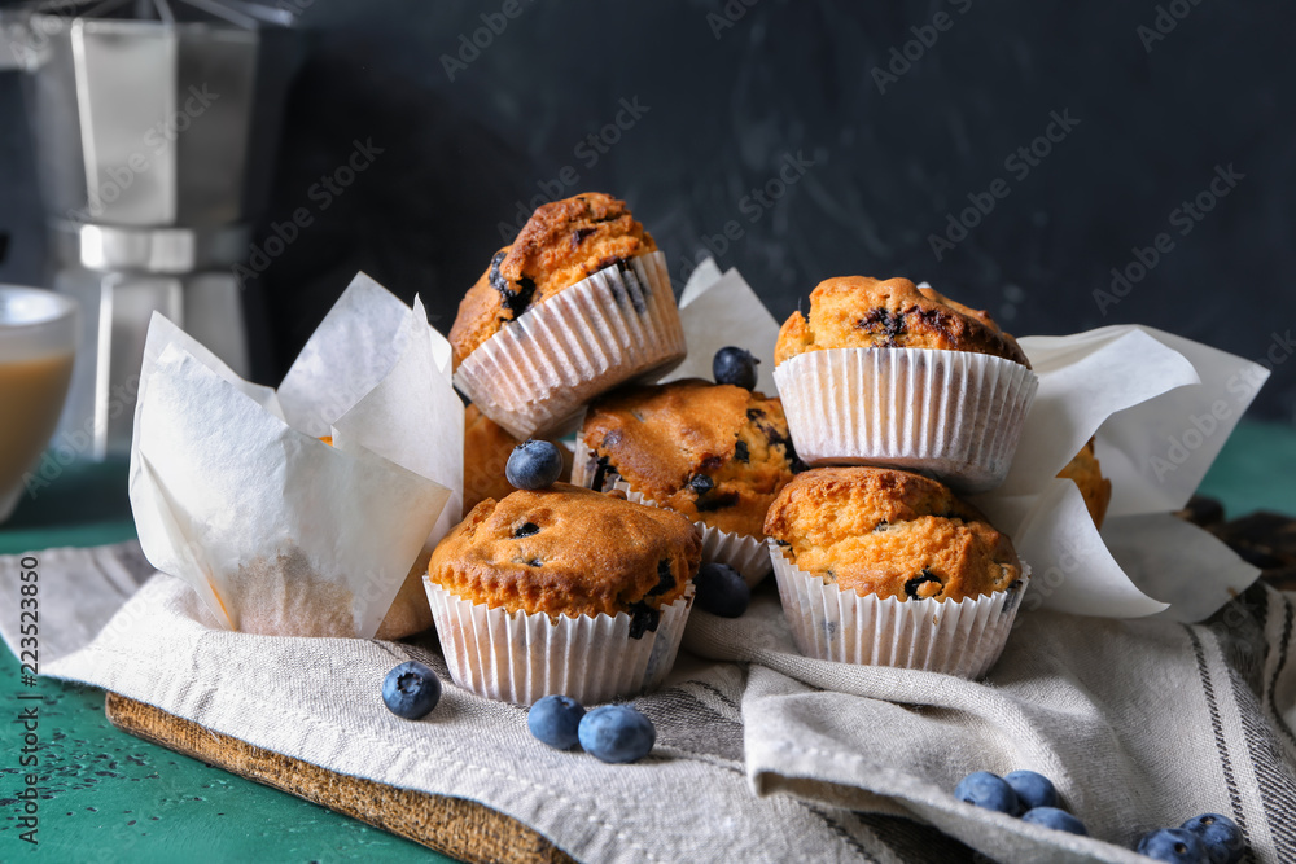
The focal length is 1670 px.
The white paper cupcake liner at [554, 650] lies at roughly 0.428 m from the camera.
